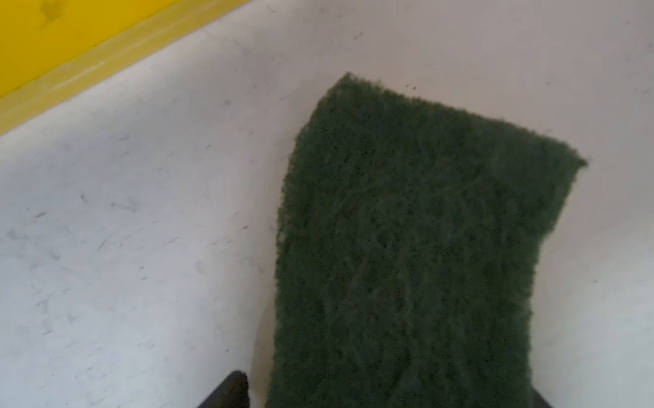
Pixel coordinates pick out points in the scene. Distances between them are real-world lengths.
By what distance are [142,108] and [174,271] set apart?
52mm

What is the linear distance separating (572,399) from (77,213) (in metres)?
0.169

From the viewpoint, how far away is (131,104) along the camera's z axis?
119mm

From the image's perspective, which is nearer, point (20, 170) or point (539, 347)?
point (539, 347)

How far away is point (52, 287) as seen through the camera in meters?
0.123

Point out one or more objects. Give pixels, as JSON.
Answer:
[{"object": "wavy dark-green-on-yellow sponge", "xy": [412, 268]}]

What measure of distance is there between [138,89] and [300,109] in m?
0.056

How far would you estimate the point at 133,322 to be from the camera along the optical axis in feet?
0.382

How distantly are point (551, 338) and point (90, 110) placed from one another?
0.546 feet

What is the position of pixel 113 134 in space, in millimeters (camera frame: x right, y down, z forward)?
(-71, -22, 120)

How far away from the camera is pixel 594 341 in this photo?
0.282 ft

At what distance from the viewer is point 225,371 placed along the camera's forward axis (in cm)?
10.9

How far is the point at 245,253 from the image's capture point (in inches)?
4.31

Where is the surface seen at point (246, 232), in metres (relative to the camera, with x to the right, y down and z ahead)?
(-0.025, 0.009, 0.110)

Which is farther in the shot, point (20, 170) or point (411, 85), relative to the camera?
point (20, 170)

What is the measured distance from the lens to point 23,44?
0.113 meters

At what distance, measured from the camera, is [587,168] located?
88mm
